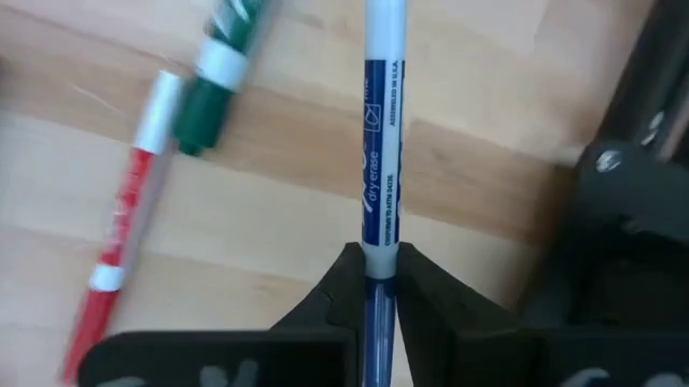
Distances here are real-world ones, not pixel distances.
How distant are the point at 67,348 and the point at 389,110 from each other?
0.18 m

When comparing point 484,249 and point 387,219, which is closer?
point 387,219

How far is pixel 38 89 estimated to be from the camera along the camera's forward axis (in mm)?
128

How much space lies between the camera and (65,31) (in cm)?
12.5

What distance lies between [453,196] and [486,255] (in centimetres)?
3.9

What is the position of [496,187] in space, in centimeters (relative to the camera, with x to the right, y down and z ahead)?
(7.5, -0.4, 17.2)

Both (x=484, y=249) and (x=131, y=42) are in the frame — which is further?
(x=484, y=249)

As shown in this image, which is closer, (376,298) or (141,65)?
(376,298)

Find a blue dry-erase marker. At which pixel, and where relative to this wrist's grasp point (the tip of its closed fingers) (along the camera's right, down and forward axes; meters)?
[379, 161], offset (-0.002, -0.027, -0.022)

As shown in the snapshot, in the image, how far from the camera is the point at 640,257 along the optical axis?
0.496 ft

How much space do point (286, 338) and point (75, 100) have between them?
0.475 ft

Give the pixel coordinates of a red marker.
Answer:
[124,231]

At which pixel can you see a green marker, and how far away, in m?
[221, 70], 0.124 m

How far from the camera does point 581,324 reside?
0.539ft

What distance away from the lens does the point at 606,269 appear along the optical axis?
6.07 inches

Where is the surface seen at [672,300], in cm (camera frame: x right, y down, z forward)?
(12.2, 3.9, 13.0)

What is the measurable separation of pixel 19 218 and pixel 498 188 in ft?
0.69

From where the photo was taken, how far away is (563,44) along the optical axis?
0.16 m

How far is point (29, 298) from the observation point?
0.14 meters

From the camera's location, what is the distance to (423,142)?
16.0 centimetres
